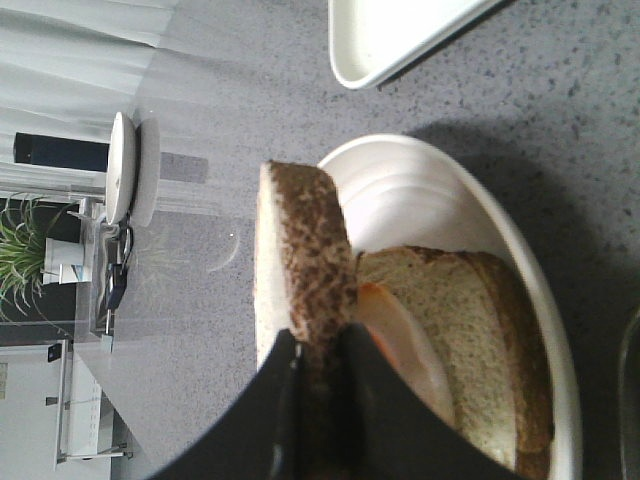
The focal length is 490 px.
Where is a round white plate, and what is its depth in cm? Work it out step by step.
Pixel: (121, 194)
Edge pixels: (118, 221), (124, 115)
Apparent size = sqrt((124 - 118)^2 + (221 - 115)^2) = 106 px
Real size: about 20.1 cm
Depth = focal length * real size / apparent size = 490 * 20.1 / 106 = 92.9 cm
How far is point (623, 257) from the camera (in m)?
0.130
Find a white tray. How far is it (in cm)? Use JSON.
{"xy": [376, 35], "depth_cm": 23.6}
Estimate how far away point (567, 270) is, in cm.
14.3
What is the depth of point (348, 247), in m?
0.107
